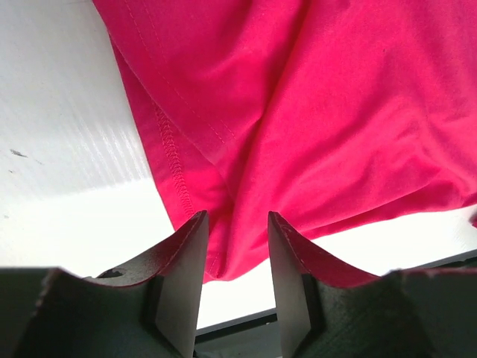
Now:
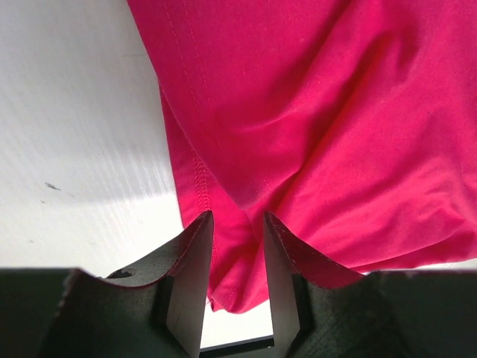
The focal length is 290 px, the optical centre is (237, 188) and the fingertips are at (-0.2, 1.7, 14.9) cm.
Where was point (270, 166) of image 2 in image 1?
[232, 114]
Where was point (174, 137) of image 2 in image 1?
[133, 89]
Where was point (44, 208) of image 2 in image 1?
[13, 179]
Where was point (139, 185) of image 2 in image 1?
[106, 147]
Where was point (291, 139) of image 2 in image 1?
[248, 83]
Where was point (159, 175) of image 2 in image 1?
[124, 134]
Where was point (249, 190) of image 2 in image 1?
[216, 142]
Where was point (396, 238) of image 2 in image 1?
[373, 188]
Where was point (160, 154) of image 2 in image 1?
[122, 111]
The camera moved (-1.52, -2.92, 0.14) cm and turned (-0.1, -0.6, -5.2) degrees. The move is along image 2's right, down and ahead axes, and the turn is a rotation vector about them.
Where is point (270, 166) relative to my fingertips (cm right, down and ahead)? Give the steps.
In image 1: (232, 114)
Lens distortion: small
Corrected for the turn = (232, 114) rotated by (0.1, 0.6, 5.2) degrees = (242, 113)
Shift in y = 113 - 166 = -53 px
Pixels from centre = 113 - 188 = -75 px
Depth = (focal length × move down - pixels from centre × move ahead) / shift = (290 × (-2.92) - (-75) × 0.14) / (-53) = (-846.8 - (-10.5)) / (-53) = -836.3 / (-53) = 15.8 cm
Right of the camera = (x - centre x) × depth / focal length = (270 - 237) × 15.8 / 290 = 1.8 cm
Down from the camera = (y - centre y) × depth / focal length = (166 - 188) × 15.8 / 290 = -1.2 cm
From the fingertips = (right, down, depth) - fingertips = (1.8, -1.2, 15.8) - (-0.2, 1.7, 14.9) = (2.0, -2.9, 0.9) cm
Between the fingers? no
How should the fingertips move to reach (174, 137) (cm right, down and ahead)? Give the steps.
In image 1: (133, 89)
Lens distortion: small
Corrected for the turn = (133, 89) rotated by (0.1, 0.6, 5.2) degrees = (146, 80)
Shift in y = 80 - 137 = -57 px
Pixels from centre = 80 - 188 = -108 px
Depth = (focal length × move down - pixels from centre × move ahead) / shift = (290 × (-2.92) - (-108) × 0.14) / (-57) = (-846.8 - (-15.12)) / (-57) = -831.68 / (-57) = 14.6 cm
Right of the camera = (x - centre x) × depth / focal length = (174 - 237) × 14.6 / 290 = -3.2 cm
Down from the camera = (y - centre y) × depth / focal length = (137 - 188) × 14.6 / 290 = -2.6 cm
From the fingertips = (right, down, depth) - fingertips = (-3.2, -2.6, 14.6) - (-0.2, 1.7, 14.9) = (-3.0, -4.3, -0.3) cm
Between the fingers? no
